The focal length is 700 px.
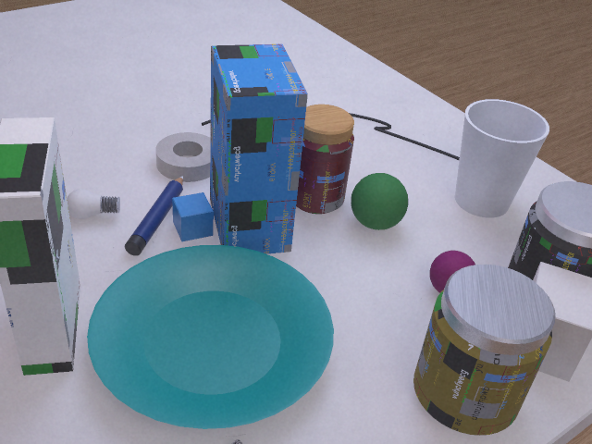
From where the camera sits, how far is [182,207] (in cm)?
65.3

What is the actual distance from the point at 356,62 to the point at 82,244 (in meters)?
0.51

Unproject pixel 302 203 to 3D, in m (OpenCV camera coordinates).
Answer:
(0.007, -0.018, 0.703)

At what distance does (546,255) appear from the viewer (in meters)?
0.59

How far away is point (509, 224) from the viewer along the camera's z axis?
28.62 inches

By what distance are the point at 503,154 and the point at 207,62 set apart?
455 millimetres

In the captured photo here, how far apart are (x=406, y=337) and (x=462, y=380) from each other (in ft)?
0.36

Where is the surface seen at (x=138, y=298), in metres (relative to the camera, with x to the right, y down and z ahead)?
(-0.132, 0.064, 0.585)

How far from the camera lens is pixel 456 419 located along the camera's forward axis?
0.51 meters

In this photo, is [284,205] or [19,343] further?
[284,205]

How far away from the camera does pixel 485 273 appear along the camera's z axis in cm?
50.4

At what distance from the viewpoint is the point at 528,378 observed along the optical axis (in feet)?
1.59

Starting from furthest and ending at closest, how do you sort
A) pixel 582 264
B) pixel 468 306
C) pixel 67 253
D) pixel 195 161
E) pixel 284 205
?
pixel 195 161 → pixel 284 205 → pixel 582 264 → pixel 67 253 → pixel 468 306

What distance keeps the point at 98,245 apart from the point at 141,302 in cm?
9.7

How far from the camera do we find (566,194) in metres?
0.60

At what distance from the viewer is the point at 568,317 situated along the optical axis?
1.764ft

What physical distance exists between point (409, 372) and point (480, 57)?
7.977 feet

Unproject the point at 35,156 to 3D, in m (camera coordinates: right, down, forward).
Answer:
(-0.172, -0.043, 0.461)

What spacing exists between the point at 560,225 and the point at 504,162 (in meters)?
0.12

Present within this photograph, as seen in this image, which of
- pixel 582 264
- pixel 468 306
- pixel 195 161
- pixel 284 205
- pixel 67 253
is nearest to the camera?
pixel 468 306

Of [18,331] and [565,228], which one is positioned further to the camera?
[565,228]

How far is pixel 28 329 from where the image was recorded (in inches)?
19.64

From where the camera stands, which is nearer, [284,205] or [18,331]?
[18,331]
